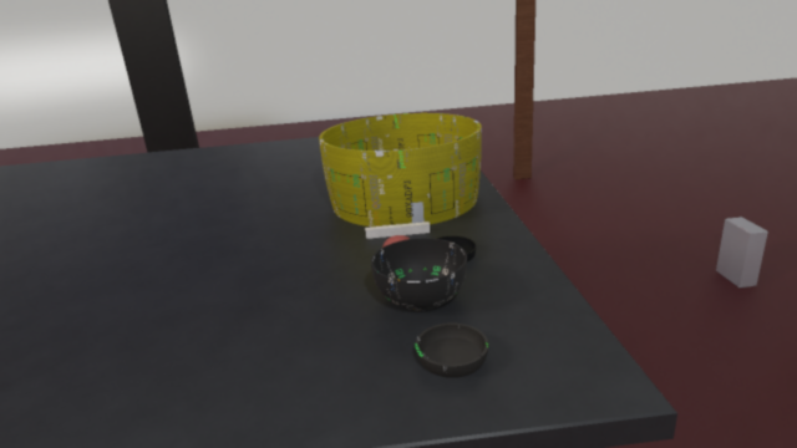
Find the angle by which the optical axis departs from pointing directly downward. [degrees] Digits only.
67
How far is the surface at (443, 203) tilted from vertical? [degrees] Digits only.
6
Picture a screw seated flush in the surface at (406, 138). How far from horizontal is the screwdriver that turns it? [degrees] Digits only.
2
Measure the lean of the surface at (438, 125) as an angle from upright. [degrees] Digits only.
1
